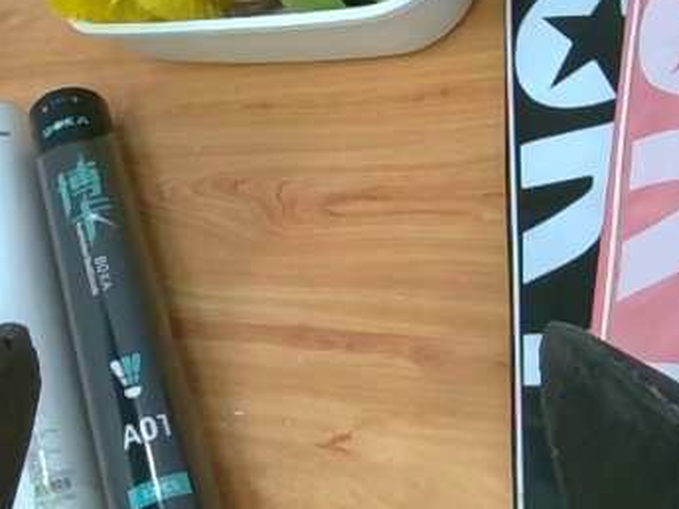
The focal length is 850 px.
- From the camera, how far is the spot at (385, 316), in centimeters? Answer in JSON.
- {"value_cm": 52.9}
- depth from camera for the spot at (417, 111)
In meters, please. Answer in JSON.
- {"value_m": 0.574}
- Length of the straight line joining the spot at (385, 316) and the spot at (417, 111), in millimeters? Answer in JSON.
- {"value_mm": 144}
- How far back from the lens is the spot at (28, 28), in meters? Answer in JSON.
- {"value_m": 0.825}
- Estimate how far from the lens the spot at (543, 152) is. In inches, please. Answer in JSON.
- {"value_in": 19.5}
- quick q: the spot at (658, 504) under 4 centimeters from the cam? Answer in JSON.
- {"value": false}
